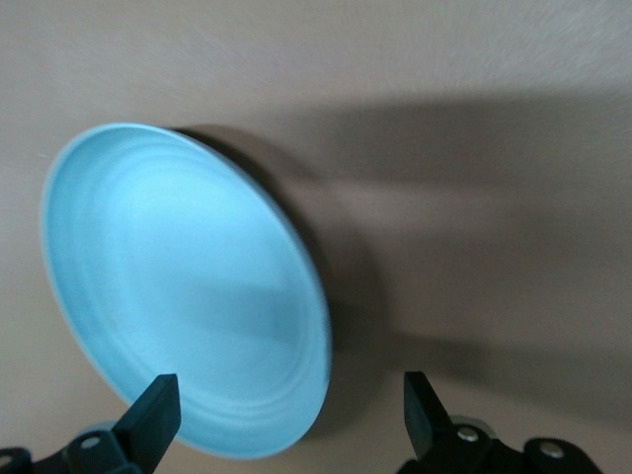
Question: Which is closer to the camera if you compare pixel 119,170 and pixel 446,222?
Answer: pixel 446,222

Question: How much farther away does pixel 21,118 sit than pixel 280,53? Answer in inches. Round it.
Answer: 4 inches

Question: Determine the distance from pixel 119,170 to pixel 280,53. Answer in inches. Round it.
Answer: 5 inches

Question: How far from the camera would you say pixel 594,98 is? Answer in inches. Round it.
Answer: 5 inches

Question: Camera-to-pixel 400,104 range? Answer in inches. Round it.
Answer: 6 inches

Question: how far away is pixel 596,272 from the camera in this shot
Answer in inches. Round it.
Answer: 5 inches

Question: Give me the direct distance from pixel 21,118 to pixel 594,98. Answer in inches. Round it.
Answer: 12 inches

